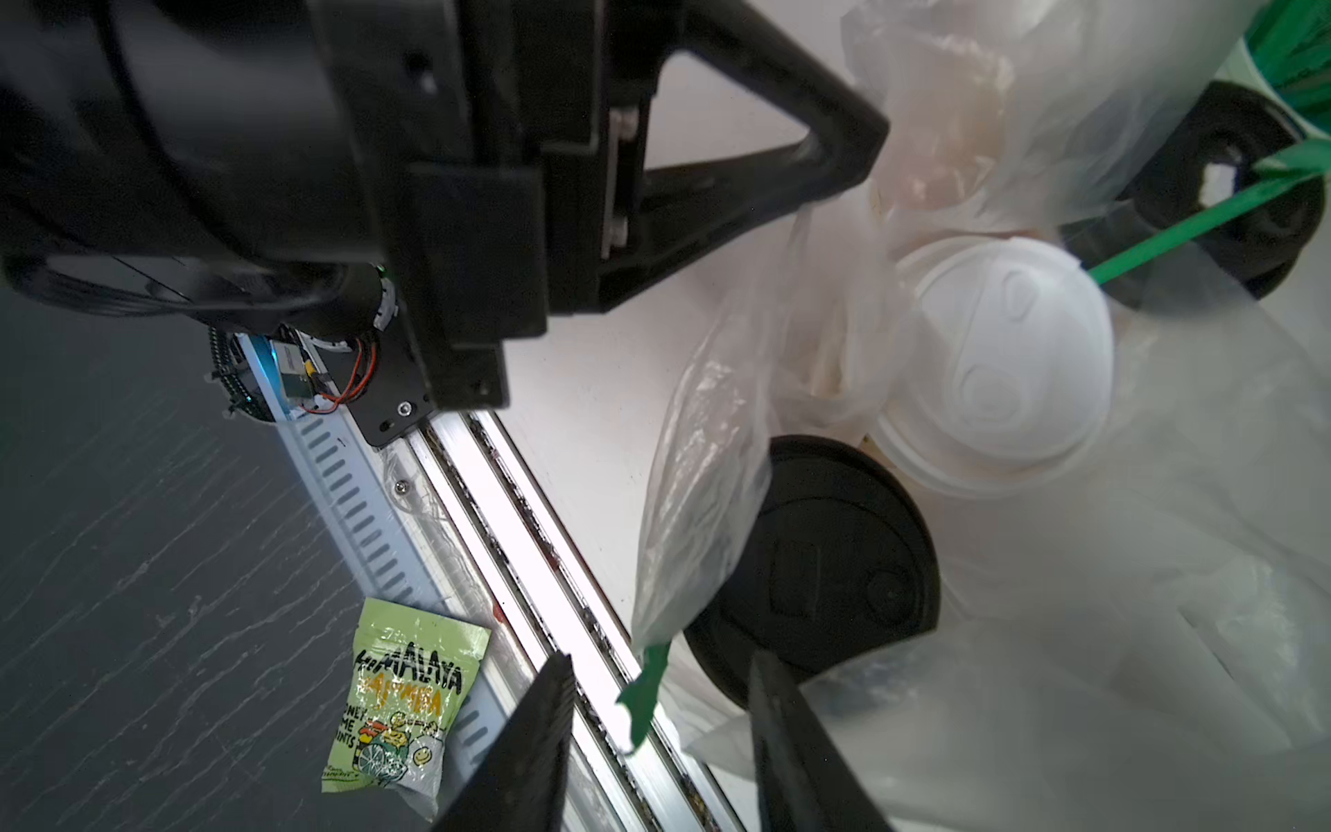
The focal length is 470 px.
Prompt: Can I get the width of the white lid at (x=995, y=414)? Round it.
Response: 6 cm

Prompt: Report the depth value at the white lid at (x=995, y=414). Round it.
Response: 15 cm

